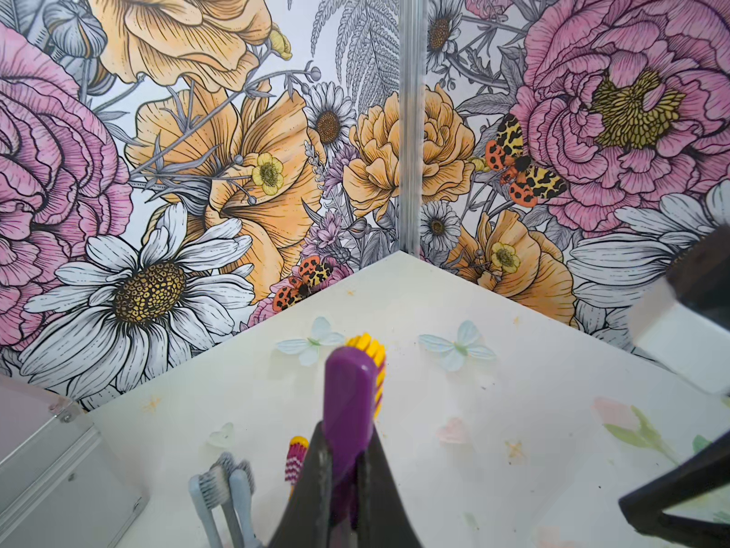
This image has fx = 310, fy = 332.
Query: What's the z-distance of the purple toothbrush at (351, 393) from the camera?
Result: 0.075 m
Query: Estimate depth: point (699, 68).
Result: 0.375 m
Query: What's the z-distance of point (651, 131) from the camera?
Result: 0.424 m
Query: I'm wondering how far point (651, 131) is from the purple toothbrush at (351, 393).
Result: 0.553 m
